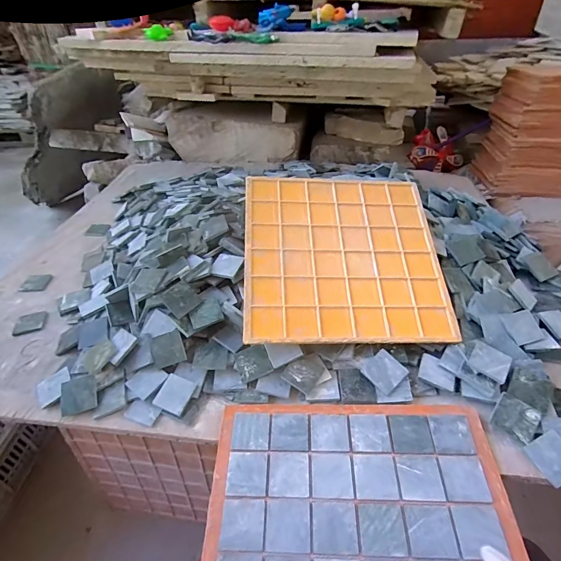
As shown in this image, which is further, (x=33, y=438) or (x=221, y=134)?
(x=221, y=134)

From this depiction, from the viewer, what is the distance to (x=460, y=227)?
0.697 m

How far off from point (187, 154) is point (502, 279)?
3.412 ft

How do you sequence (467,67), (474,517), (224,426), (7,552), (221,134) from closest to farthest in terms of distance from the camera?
(474,517) < (224,426) < (7,552) < (221,134) < (467,67)

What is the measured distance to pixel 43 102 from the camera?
1245mm

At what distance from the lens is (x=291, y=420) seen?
48.3 centimetres

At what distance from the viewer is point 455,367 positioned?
506 mm

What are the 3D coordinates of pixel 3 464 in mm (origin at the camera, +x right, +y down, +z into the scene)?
(-654, 434, 835)

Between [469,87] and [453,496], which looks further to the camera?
[469,87]

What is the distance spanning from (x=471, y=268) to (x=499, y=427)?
0.865 ft

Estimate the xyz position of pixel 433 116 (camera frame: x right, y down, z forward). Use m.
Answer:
(0.795, -0.852, 1.835)

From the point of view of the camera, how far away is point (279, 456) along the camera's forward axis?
0.453 metres

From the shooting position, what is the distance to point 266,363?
20.77 inches

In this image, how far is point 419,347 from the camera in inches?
21.70

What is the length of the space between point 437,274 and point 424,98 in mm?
687

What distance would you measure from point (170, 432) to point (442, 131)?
4.125ft

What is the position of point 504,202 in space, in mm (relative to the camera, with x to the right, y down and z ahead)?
(630, -219, 996)

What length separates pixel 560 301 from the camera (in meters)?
0.643

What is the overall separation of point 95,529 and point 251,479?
680mm

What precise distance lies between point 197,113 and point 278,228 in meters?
0.759

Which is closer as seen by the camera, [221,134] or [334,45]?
[334,45]

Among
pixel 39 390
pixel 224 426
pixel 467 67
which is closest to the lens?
pixel 224 426

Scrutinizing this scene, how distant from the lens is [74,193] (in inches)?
75.99
